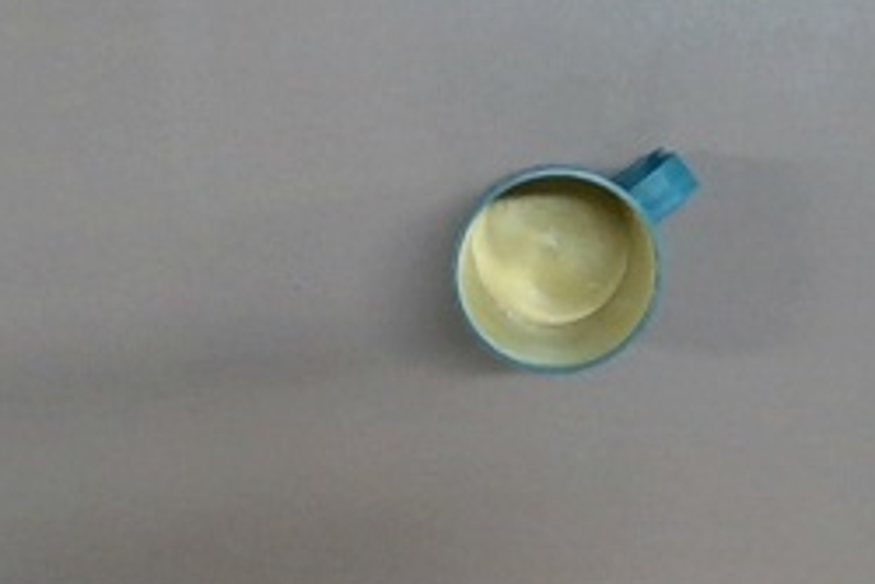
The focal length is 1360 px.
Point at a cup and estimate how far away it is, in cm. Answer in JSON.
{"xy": [558, 267], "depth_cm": 61.7}
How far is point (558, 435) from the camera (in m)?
0.635
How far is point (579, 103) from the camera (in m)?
0.607
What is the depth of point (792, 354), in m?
0.626
